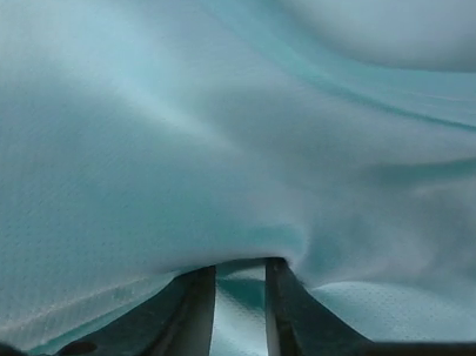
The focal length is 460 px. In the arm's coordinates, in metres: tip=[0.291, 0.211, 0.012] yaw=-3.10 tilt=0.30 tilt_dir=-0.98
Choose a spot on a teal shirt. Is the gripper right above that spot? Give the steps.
Teal shirt: at (109, 114)
Spot straight below the gripper: (239, 264)
Gap right in the image ≈ -0.032 m
Gap up in the image ≈ 0.052 m
Image right, in the arm's axes = (cos(yaw), sin(yaw)) = (cos(-3.10), sin(-3.10)) = (-0.999, -0.042)
Image up, in the arm's axes = (-sin(yaw), cos(yaw)) = (0.042, -0.999)
Move = gap right × image right + gap up × image up = -0.032 × (-0.999, -0.042) + 0.052 × (0.042, -0.999) = (0.034, -0.051) m
Goal = tip + move = (0.291, 0.211) + (0.034, -0.051) = (0.325, 0.160) m
Distance to move = √(0.034² + (-0.051)²) = 0.061 m
Lined up (within 0.02 m)? 0.061 ≥ 0.02, so no
